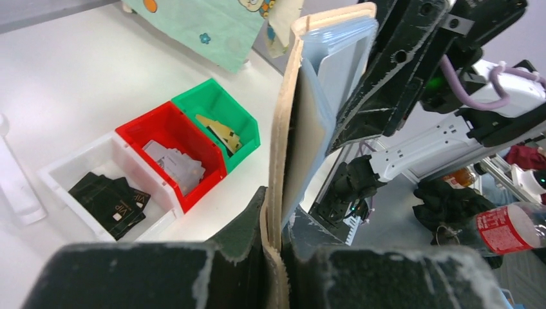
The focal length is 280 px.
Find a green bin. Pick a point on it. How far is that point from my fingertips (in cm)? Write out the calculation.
Where the fingertips would meet: at (273, 190), depth ~ 14.9 cm
Green bin: at (207, 101), depth ~ 64.2 cm
Ahead = object depth - fingertip depth = 64.2 - 14.9 = 49.3 cm
Right of the fingertips ~ -15.9 cm
Down from the fingertips ~ -14.3 cm
Distance = sqrt(ahead**2 + right**2 + down**2) = sqrt(49.3**2 + (-15.9)**2 + (-14.3)**2) = 53.7 cm
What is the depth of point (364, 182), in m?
0.62
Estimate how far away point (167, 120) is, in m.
0.56
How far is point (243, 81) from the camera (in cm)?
77.5
